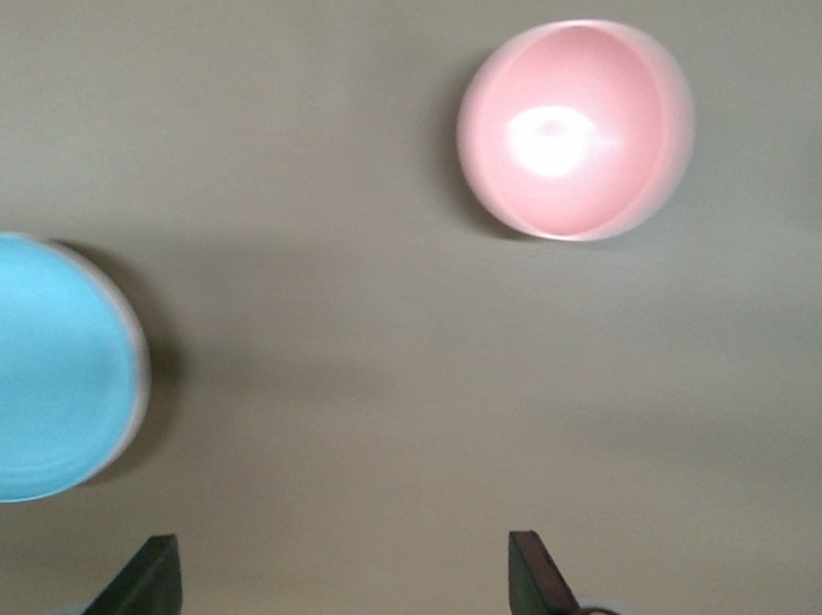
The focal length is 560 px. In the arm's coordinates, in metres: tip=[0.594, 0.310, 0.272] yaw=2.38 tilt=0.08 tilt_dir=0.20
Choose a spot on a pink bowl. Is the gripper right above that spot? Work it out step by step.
Pink bowl: pixel (577, 124)
Spot straight below the gripper: (382, 349)
Error right in the image ≈ 0.140 m
Error up in the image ≈ 0.164 m
Image right, in the arm's axes = (cos(yaw), sin(yaw)) = (cos(2.38), sin(2.38)) = (-0.724, 0.690)
Image up, in the arm's axes = (-sin(yaw), cos(yaw)) = (-0.690, -0.724)
Move = error right × image right + error up × image up = 0.140 × (-0.724, 0.690) + 0.164 × (-0.690, -0.724) = (-0.215, -0.022) m
Target = tip + move = (0.594, 0.310) + (-0.215, -0.022) = (0.379, 0.288) m
Distance to move = √((-0.215)² + (-0.022)²) = 0.216 m
Lined up (within 0.02 m)? 0.216 ≥ 0.02, so no
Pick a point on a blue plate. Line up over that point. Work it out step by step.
Blue plate: pixel (31, 350)
Spot straight below the gripper: (382, 349)
Error right in the image ≈ -0.268 m
Error up in the image ≈ 0.006 m
Image right, in the arm's axes = (cos(yaw), sin(yaw)) = (cos(2.38), sin(2.38)) = (-0.724, 0.690)
Image up, in the arm's axes = (-sin(yaw), cos(yaw)) = (-0.690, -0.724)
Move = error right × image right + error up × image up = -0.268 × (-0.724, 0.690) + 0.006 × (-0.690, -0.724) = (0.190, -0.189) m
Target = tip + move = (0.594, 0.310) + (0.190, -0.189) = (0.784, 0.121) m
Distance to move = √(0.190² + (-0.189)²) = 0.268 m
Already lined up (within 0.02 m)? 0.268 ≥ 0.02, so no
